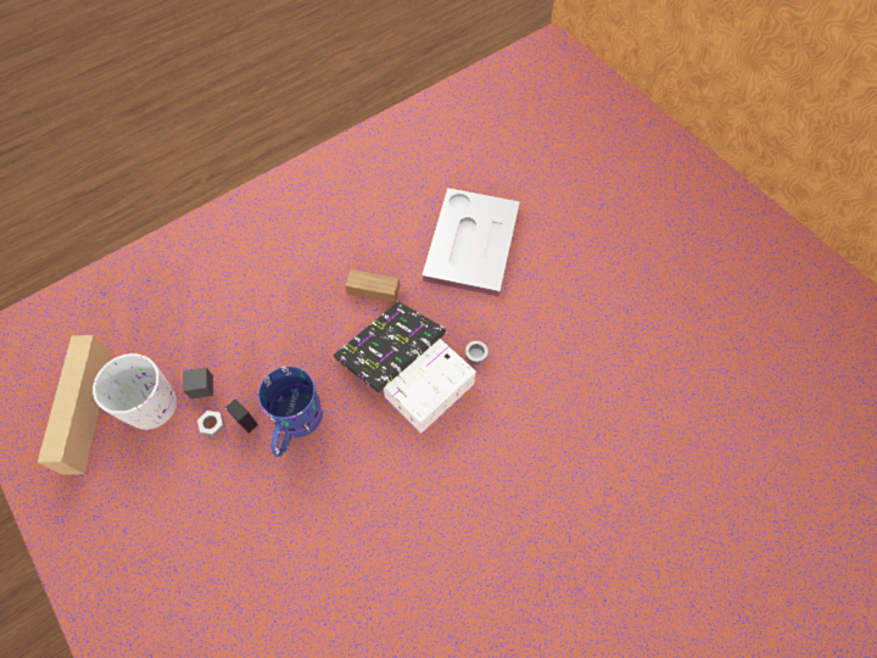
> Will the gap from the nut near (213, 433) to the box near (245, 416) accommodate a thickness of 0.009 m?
Yes
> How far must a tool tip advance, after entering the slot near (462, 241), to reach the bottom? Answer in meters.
0.011
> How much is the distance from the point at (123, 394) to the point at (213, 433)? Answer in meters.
0.151
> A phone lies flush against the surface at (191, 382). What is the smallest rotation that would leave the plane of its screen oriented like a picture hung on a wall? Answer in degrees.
89
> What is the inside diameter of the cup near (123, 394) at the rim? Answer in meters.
0.082
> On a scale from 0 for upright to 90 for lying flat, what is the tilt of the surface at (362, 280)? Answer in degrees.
90
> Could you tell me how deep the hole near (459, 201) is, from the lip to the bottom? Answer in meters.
0.009
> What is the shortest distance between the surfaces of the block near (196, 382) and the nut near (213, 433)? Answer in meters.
0.029
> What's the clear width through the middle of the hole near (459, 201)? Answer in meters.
0.037
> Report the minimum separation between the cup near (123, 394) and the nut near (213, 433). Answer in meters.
0.045
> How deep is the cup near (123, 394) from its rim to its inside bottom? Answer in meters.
0.082
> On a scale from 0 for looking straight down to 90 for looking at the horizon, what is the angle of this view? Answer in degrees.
27
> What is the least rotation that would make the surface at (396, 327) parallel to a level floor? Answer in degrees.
26
